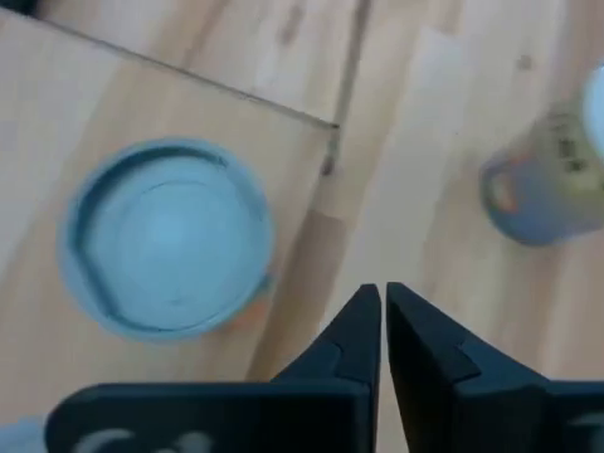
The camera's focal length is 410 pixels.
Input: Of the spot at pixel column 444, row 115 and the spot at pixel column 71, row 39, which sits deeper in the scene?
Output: the spot at pixel column 444, row 115
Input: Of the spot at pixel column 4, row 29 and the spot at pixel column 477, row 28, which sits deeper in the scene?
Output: the spot at pixel column 477, row 28
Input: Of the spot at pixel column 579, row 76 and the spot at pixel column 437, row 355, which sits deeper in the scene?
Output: the spot at pixel column 579, row 76
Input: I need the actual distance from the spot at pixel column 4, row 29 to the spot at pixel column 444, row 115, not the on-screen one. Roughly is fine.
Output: 240mm
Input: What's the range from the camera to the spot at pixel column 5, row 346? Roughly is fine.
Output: 180mm
